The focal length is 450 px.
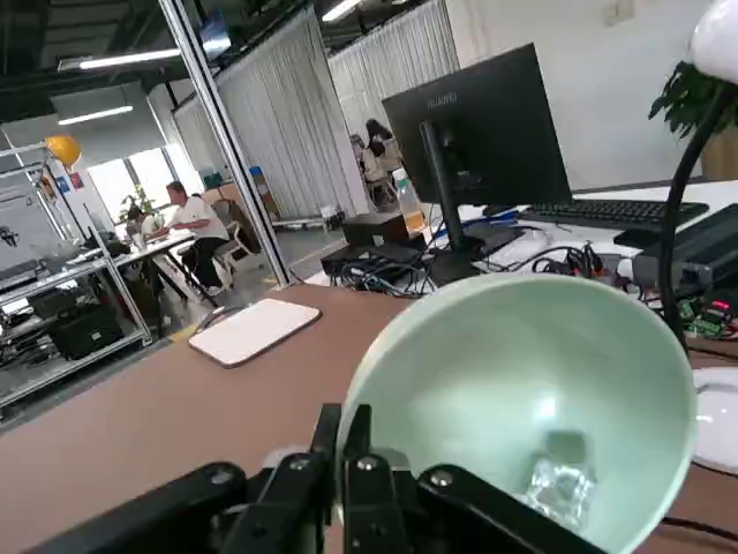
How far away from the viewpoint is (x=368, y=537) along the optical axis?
7.6 cm

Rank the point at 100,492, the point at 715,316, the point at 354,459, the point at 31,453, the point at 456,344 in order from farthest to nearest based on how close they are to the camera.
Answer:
the point at 31,453 > the point at 100,492 > the point at 715,316 > the point at 456,344 > the point at 354,459

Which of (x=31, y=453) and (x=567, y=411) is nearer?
(x=567, y=411)

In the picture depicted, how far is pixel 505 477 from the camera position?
177 millimetres

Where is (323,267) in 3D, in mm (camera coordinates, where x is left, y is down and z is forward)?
(135, -46, 1278)

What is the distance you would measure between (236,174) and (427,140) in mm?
557

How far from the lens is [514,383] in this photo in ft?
0.58

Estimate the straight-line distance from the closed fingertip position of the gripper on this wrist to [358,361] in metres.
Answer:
0.61

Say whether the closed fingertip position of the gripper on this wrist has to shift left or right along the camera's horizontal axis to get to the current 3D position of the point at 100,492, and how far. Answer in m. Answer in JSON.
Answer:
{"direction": "left", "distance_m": 0.376}

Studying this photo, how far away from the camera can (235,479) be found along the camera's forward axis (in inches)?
4.13

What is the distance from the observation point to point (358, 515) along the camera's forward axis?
8.2 cm

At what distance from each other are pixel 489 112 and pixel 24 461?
1072 mm

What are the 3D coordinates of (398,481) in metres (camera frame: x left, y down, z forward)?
(-0.006, 0.047, 0.105)

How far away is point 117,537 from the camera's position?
83mm

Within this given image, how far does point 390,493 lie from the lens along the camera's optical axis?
0.10 metres

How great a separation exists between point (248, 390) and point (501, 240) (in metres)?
0.67

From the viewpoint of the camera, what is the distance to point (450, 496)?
0.10 meters

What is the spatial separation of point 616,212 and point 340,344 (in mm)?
690

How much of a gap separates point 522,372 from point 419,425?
46 millimetres

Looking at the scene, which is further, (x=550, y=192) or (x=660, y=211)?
(x=660, y=211)

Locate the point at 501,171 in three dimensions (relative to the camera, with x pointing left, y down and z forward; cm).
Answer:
(-26.9, -23.2, 92.3)

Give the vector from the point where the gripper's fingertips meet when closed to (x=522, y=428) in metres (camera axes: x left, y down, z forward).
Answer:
(-0.069, 0.008, 0.022)

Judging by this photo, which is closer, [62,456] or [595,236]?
[62,456]

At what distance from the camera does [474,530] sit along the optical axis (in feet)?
0.30

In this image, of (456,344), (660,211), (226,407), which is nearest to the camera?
(456,344)

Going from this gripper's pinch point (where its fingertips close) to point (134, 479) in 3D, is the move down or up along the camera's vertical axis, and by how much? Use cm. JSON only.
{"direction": "down", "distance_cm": 22.8}

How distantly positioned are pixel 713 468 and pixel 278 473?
43.5cm
